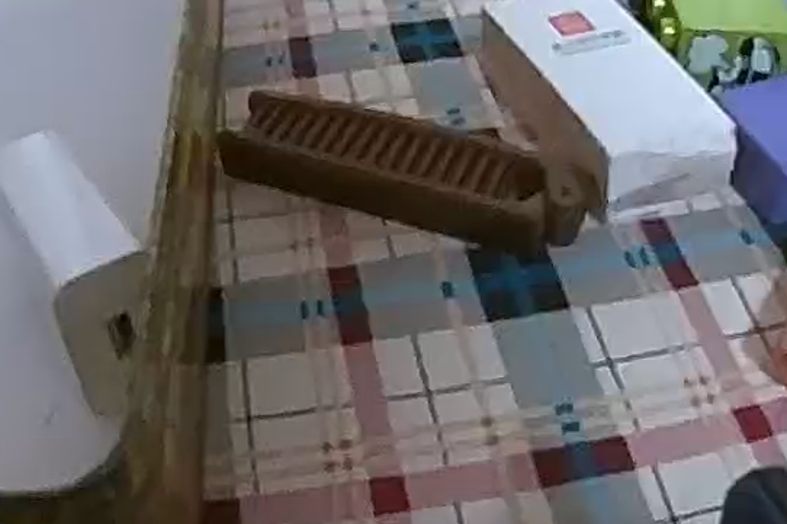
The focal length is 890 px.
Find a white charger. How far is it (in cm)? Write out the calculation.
Pixel: (73, 270)
Edge pixels: (46, 288), (139, 246)
Size in the image = sqrt((139 - 46)**2 + (288 - 246)**2) = 102 px
Actual size ~ 1.9 cm
Distance from the camera = focal length * actual size / size in the image = 890 * 1.9 / 102 = 16.6 cm
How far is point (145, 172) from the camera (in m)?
0.23
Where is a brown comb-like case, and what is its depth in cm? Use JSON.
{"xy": [400, 169], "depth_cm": 22.9}
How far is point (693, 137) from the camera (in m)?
0.21
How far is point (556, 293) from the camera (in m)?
0.21
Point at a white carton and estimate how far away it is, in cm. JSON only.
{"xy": [610, 103], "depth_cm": 22.1}
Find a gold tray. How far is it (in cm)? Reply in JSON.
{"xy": [174, 161], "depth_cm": 17.5}
